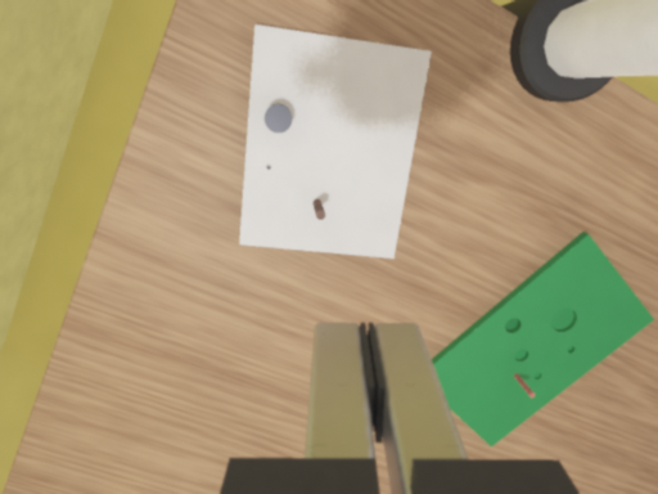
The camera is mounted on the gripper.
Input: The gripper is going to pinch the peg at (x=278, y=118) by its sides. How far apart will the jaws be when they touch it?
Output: 21 mm
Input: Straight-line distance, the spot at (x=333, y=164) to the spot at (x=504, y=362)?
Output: 263 mm
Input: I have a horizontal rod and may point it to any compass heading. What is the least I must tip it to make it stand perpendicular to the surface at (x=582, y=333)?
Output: 90 degrees
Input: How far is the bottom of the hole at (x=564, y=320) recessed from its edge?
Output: 5 mm
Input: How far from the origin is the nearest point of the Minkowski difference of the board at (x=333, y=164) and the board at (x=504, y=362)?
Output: 112 mm
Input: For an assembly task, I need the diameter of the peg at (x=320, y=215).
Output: 8 mm
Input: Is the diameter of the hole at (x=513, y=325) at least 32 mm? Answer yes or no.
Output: no
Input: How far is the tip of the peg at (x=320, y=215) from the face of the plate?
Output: 41 mm
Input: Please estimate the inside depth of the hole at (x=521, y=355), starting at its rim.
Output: 5 mm
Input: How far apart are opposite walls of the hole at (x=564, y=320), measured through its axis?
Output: 26 mm
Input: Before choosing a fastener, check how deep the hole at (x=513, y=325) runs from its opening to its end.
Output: 7 mm
